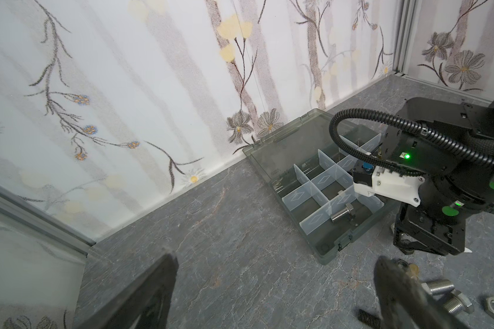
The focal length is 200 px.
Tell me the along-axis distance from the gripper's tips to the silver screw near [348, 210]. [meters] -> 0.244 meters
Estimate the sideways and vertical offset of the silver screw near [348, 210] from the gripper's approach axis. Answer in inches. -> right: 6.0 inches, down: 7.7 inches
